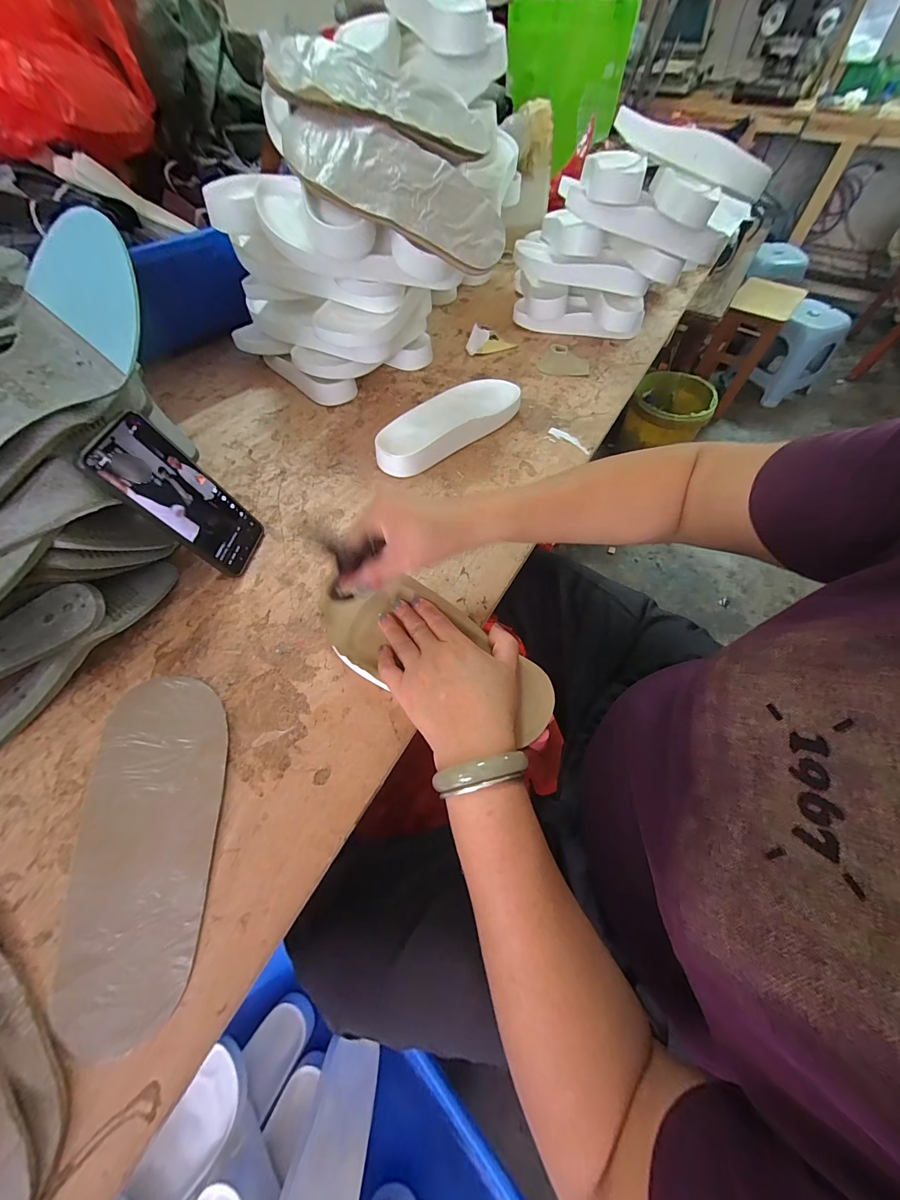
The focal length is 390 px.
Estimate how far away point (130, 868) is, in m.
0.300
